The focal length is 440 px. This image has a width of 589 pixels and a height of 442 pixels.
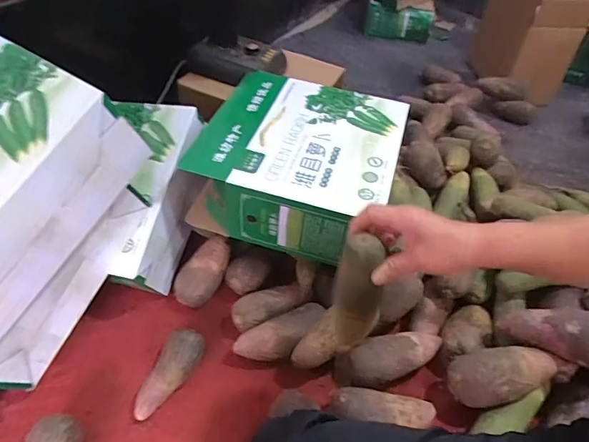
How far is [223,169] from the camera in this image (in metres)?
0.733

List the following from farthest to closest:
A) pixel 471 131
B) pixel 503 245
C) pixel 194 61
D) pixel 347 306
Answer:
pixel 471 131 > pixel 194 61 > pixel 347 306 > pixel 503 245

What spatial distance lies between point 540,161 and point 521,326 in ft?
2.358

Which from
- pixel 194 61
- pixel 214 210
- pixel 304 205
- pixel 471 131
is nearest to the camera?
pixel 304 205

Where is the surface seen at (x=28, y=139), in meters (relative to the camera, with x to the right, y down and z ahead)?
(-0.321, -0.099, 0.526)

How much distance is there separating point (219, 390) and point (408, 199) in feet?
1.718

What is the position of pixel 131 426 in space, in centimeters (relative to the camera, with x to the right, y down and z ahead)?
(-25.9, 32.6, 69.1)

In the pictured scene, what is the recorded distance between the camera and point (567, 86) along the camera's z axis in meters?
1.663

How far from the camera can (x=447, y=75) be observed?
162.8cm

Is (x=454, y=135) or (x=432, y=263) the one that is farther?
(x=454, y=135)

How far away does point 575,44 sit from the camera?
1.470m

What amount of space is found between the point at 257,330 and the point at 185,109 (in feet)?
1.476

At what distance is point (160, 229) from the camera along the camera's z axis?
2.622 feet

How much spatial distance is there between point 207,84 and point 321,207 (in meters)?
0.631

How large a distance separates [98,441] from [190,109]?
23.57 inches

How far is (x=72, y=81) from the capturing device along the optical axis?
545 mm

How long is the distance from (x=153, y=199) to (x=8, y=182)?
295mm

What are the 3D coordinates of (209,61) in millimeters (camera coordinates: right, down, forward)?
(-229, -428, 1165)

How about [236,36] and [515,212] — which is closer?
[515,212]

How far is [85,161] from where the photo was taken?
570 millimetres

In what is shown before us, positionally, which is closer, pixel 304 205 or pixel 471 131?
pixel 304 205

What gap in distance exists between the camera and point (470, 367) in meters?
0.675

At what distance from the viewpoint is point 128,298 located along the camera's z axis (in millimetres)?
852
